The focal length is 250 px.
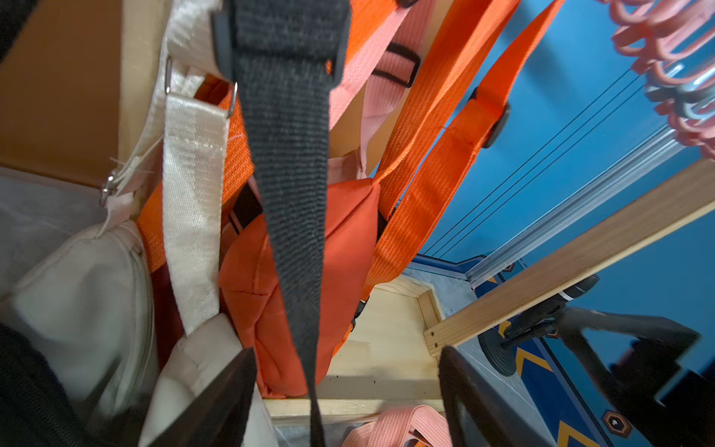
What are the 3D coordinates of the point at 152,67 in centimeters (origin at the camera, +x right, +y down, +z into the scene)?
(-10.3, -7.5, 13.1)

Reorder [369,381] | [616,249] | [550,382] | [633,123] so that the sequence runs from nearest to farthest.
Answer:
[616,249]
[369,381]
[633,123]
[550,382]

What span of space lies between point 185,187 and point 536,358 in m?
0.907

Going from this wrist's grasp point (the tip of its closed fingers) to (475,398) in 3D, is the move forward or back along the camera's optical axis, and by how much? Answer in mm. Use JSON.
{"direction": "back", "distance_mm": 25}

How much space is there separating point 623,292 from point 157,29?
0.911 m

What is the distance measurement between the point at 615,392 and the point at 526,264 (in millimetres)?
709

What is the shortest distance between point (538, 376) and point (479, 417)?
85.2 cm

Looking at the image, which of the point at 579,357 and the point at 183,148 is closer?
the point at 183,148

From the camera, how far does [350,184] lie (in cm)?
16.1

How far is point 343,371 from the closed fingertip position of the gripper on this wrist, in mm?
347

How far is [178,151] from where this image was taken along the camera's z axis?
13.8 cm

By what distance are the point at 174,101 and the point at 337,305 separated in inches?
6.33

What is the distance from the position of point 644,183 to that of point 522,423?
867 millimetres

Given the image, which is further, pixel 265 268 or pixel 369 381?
pixel 369 381

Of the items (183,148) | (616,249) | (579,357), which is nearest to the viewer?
(183,148)

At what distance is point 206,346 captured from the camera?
15.3 centimetres

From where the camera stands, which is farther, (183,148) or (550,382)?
(550,382)

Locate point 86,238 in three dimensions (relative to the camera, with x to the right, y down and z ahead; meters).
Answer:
(-0.145, 0.010, 0.138)

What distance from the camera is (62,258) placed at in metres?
0.133

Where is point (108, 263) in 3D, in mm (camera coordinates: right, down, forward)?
(-137, 24, 142)

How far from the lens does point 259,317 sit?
165 millimetres

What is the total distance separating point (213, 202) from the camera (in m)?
0.155

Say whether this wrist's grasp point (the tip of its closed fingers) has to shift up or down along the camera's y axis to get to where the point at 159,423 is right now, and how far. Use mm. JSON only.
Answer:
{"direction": "down", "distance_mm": 64}

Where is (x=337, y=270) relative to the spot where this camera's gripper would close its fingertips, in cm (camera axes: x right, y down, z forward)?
(-0.9, -1.8, 7.3)

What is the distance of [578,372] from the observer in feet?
2.035

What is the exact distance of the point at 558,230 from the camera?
708 millimetres

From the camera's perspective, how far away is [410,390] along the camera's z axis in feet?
1.452
